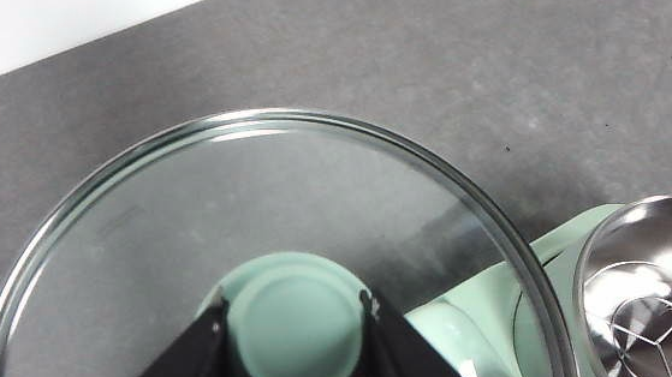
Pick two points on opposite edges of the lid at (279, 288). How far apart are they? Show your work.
Physical span ~ 14.9 cm
Endpoints: (5, 288), (548, 288)
Apparent span = 548 - 5 = 543 px
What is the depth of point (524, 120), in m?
0.52
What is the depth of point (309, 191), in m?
0.47
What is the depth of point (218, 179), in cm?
46.6
